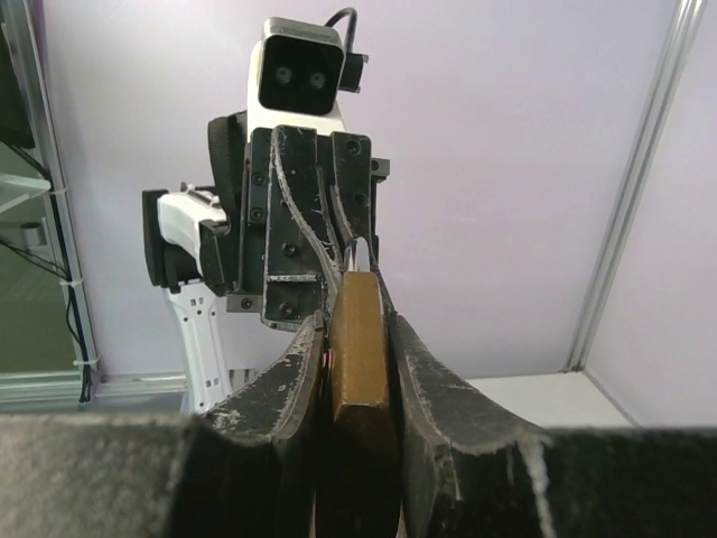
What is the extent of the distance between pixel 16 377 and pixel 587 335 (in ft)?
3.806

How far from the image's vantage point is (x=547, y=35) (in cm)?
78.1

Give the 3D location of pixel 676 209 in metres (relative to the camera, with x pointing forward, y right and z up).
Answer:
(0.837, 0.559, 0.105)

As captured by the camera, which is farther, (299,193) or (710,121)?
(710,121)

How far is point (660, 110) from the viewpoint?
2.793ft

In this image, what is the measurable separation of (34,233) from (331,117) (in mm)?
690

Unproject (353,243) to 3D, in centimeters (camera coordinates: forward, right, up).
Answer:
(20.4, -0.2, 1.1)

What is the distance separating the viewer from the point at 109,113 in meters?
0.709

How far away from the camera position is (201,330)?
1.938 ft

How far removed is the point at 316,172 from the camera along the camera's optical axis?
22.5 centimetres

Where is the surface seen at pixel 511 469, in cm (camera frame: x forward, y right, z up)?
(3.7, 1.2, -1.6)

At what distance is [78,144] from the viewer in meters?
0.720

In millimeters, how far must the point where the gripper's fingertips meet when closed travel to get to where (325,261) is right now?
50

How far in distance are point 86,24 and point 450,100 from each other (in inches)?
21.56

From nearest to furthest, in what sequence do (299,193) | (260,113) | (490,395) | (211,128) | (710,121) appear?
1. (299,193)
2. (260,113)
3. (211,128)
4. (710,121)
5. (490,395)

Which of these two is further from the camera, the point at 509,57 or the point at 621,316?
the point at 621,316

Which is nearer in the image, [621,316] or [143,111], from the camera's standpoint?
[143,111]

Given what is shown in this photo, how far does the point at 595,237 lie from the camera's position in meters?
0.974

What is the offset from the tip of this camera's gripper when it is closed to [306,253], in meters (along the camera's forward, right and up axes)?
(0.075, -0.024, 0.024)

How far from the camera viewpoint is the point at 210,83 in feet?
2.340

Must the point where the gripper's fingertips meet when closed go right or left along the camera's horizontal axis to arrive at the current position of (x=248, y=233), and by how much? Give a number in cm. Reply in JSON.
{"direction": "left", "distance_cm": 5.4}

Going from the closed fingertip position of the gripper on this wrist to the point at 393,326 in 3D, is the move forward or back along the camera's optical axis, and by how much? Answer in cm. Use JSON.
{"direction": "back", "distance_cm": 2.2}

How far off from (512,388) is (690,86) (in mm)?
631

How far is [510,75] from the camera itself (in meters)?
0.802

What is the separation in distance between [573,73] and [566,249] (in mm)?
340

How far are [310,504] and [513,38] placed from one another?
84.7 centimetres

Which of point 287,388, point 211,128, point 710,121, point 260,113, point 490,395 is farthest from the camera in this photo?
point 490,395
